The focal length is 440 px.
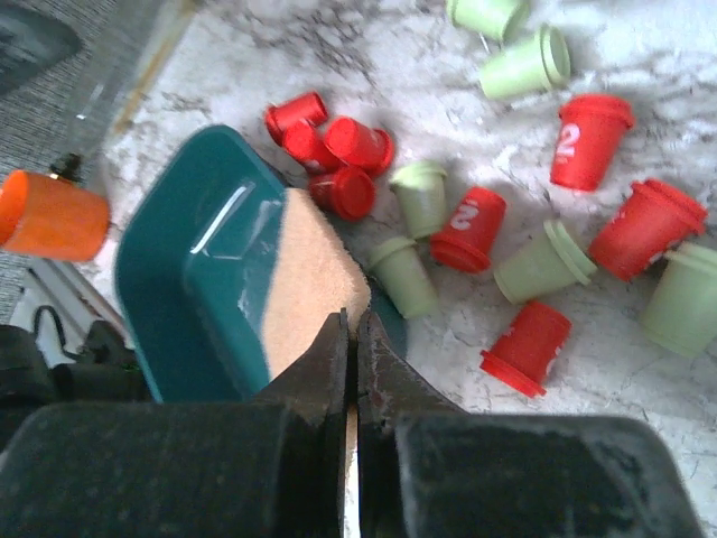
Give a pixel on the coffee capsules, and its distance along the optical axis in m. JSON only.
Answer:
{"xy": [543, 262], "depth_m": 0.214}

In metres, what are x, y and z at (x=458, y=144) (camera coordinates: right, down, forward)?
(0.063, -0.082, 0.283)

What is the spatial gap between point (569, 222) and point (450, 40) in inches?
6.10

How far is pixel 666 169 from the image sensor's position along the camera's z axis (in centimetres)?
21.9

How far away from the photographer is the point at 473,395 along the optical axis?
0.247 m

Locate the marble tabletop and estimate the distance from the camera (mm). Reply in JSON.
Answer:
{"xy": [673, 67], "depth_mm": 226}

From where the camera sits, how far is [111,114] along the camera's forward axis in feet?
1.725

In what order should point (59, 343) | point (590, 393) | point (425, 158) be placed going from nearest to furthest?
point (590, 393) < point (425, 158) < point (59, 343)

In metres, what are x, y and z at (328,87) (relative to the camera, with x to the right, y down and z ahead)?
(-0.026, -0.148, 0.353)

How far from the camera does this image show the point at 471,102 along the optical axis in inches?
11.18

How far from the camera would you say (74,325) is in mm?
494

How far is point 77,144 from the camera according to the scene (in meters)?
0.522

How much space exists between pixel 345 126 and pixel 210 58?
25.9cm

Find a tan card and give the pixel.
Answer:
(307, 275)

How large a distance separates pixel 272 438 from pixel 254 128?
0.396 meters

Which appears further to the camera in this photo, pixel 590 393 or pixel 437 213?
pixel 437 213

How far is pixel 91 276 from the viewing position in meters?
0.494

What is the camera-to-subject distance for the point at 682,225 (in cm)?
18.9

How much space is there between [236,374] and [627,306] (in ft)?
0.883

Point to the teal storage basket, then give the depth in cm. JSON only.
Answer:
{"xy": [180, 279], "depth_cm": 39.0}

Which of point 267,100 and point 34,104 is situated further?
point 34,104
